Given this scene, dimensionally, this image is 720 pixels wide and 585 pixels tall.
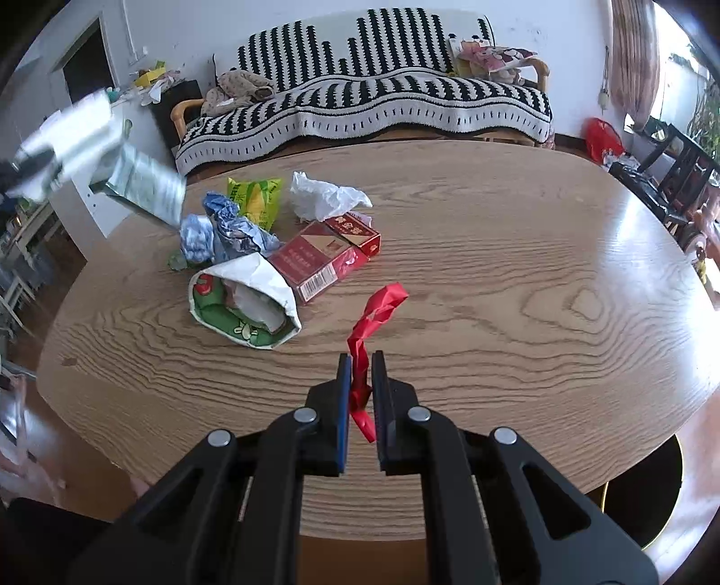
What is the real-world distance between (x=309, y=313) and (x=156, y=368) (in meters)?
0.163

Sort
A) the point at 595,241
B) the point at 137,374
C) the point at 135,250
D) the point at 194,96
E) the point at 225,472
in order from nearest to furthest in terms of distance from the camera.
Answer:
the point at 225,472 < the point at 137,374 < the point at 595,241 < the point at 135,250 < the point at 194,96

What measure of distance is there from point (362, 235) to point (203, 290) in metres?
0.143

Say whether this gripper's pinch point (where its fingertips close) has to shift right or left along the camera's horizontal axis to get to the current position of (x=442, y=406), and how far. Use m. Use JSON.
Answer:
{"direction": "right", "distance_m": 0.050}

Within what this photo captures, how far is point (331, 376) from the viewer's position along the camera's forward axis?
183mm

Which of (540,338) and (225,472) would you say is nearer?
(225,472)

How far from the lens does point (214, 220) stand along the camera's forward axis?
0.789 feet

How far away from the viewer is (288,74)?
1.083 meters

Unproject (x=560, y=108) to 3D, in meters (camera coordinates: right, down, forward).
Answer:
(1.427, -1.339, 1.234)

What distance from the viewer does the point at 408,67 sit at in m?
1.042

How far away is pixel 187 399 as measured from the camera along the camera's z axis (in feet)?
0.590

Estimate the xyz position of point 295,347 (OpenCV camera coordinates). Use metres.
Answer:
(-0.049, 0.039, 0.201)

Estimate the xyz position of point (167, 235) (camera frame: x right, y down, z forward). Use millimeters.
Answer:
(-310, -95, 356)

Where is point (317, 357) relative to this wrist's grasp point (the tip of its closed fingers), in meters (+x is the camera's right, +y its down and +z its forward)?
(-0.032, 0.008, 0.064)

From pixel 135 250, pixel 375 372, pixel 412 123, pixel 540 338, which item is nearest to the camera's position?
pixel 375 372

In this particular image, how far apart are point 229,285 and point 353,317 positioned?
97 mm

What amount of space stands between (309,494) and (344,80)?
1.554 m

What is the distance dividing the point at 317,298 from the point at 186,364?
5.24 inches

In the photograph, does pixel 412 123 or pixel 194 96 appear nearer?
pixel 412 123

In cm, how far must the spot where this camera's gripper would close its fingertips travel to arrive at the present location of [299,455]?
6.8

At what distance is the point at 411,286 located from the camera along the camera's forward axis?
8.79 inches

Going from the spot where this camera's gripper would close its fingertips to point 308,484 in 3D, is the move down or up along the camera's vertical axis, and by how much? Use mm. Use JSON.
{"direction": "down", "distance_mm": 78}

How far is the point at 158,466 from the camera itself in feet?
0.464

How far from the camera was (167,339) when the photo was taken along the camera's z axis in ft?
0.727

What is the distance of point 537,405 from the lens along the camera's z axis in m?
0.144

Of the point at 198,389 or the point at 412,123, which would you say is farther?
the point at 412,123

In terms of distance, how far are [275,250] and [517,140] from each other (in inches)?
44.57
